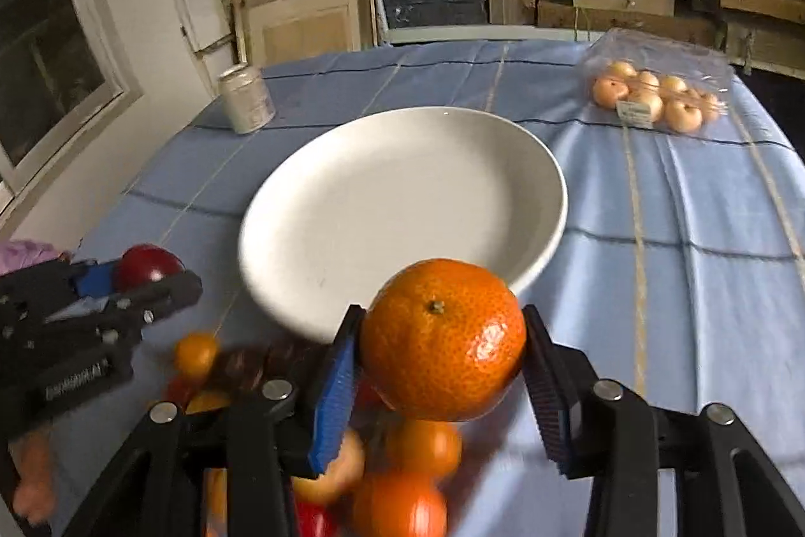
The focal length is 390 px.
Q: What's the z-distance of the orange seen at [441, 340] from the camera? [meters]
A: 0.094
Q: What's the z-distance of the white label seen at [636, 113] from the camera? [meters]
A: 0.374
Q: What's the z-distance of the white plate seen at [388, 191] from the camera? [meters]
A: 0.354
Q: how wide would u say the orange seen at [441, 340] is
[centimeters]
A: 4.4
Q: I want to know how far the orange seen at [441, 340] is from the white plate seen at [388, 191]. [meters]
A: 0.270
